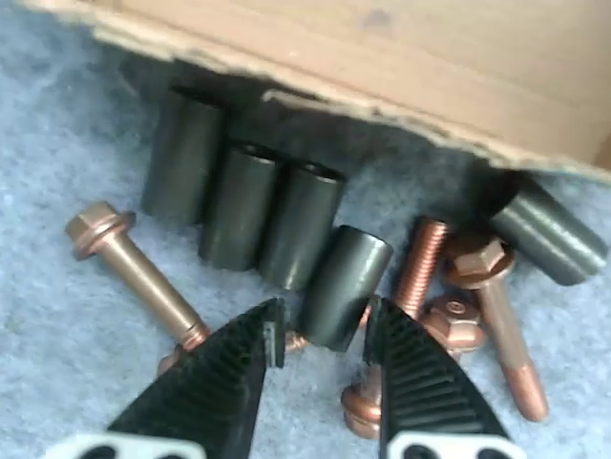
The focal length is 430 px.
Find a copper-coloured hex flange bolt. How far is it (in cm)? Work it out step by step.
Pixel: (98, 229)
Edges: (79, 214), (195, 311)
Size in the image = sqrt((195 - 79)^2 + (311 - 214)^2) = 151 px
Actual size: about 4.3 cm
Depth = focal length * actual size / size in the image = 430 * 4.3 / 151 = 12.2 cm
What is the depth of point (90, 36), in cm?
11.8
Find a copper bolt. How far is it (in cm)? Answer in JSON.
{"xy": [431, 233], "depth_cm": 12.7}
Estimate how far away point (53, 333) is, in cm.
14.7
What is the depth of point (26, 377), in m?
0.153
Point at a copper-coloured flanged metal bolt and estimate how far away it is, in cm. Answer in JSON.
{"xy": [451, 320], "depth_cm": 12.7}
